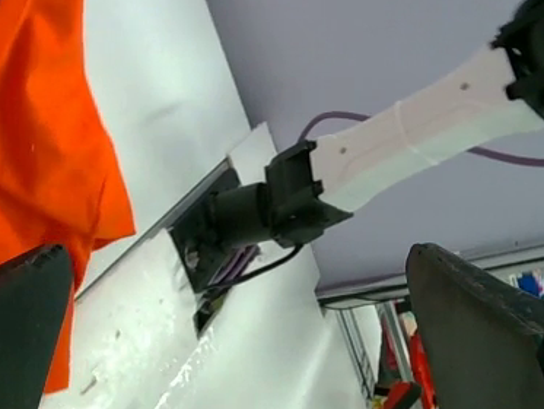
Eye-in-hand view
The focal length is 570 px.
Question: What's the distance from my viewpoint to pixel 155,181 in cm?
Answer: 53.8

Question: Which object lies further away from the lens, pixel 272,368 or pixel 311,34?
Answer: pixel 311,34

Question: How far is pixel 401,127 from me, looking through this camera in cm?
Answer: 48.1

Question: Determine the distance from pixel 346,384 to pixel 311,34. Report lengths in cm.
Answer: 59.5

Question: depth of pixel 242,6
Report lengths in cm.
Answer: 83.7

Question: From where the camera stands, is pixel 129,161 or pixel 346,384 closer?
Answer: pixel 129,161

